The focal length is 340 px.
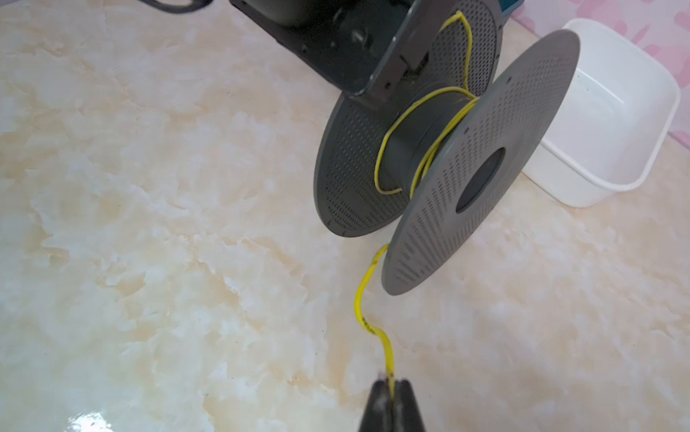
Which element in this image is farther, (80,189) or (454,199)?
(80,189)

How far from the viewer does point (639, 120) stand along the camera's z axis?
1.328ft

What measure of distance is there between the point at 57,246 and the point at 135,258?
0.060 m

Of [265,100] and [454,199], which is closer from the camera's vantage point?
[454,199]

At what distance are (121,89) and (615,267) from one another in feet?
1.811

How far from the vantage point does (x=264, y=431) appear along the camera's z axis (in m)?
0.261

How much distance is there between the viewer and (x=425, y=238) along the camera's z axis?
0.207 m

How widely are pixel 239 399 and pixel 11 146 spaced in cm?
29.7

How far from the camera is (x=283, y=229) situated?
32.7 centimetres

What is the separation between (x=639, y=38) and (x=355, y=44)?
0.543 metres

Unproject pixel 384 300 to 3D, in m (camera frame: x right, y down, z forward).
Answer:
(0.038, 0.071, 0.305)

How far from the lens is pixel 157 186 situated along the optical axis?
336mm

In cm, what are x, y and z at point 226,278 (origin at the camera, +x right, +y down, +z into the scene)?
(-9.8, 5.0, 30.6)

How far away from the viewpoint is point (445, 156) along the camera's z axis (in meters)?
0.147

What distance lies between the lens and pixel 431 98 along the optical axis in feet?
0.718

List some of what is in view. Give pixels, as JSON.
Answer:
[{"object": "grey spool", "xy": [509, 113]}]

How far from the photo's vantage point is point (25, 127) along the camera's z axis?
35.2cm

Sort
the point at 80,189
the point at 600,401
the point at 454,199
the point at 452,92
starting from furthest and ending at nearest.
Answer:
1. the point at 80,189
2. the point at 600,401
3. the point at 452,92
4. the point at 454,199
